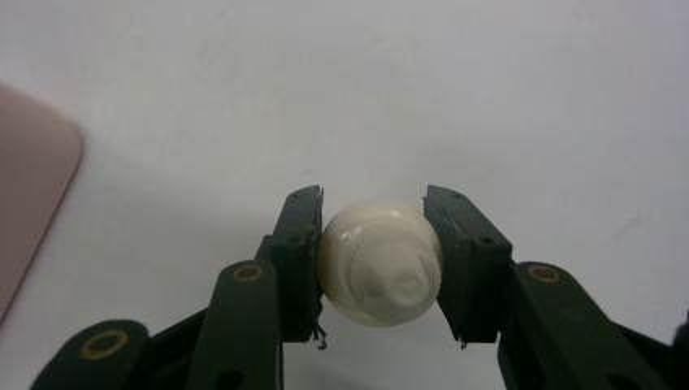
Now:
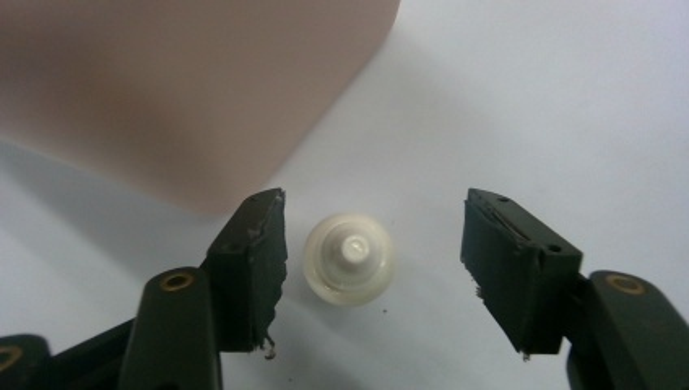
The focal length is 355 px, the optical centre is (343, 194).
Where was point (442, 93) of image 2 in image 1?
[148, 215]
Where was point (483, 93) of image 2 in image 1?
[190, 201]
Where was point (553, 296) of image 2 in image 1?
on the gripper
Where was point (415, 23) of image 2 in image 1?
[106, 142]
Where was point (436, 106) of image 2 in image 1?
[144, 232]
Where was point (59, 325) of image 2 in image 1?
out of view
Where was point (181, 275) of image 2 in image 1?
on the gripper
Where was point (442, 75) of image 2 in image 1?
[145, 194]
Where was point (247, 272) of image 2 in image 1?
on the gripper
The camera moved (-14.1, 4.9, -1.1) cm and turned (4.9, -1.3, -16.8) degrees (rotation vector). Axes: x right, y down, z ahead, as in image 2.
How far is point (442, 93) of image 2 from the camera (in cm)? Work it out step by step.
Match in image 1: (148, 215)
Lens distortion: small
With the camera's turn undone = (148, 215) rotated by (-4.9, 1.3, 16.8) degrees = (156, 189)
Parallax in x = 156 - 442 = -286 px
Pixels from centre = 156 - 343 = -187 px
Depth = (focal length × move right - pixels from centre × move ahead) / parallax = (355 × (-14.1) - (-187) × (-1.1)) / (-286) = (-5005.5 - 205.7) / (-286) = -5211.2 / (-286) = 18.2 cm
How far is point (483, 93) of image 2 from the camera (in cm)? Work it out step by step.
Match in image 1: (190, 201)
Lens distortion: small
With the camera's turn undone = (190, 201) rotated by (-4.9, 1.3, 16.8) degrees = (199, 188)
Parallax in x = 199 - 483 = -284 px
Pixels from centre = 199 - 343 = -144 px
Depth = (focal length × move right - pixels from centre × move ahead) / parallax = (355 × (-14.1) - (-144) × (-1.1)) / (-284) = (-5005.5 - 158.4) / (-284) = -5163.9 / (-284) = 18.2 cm
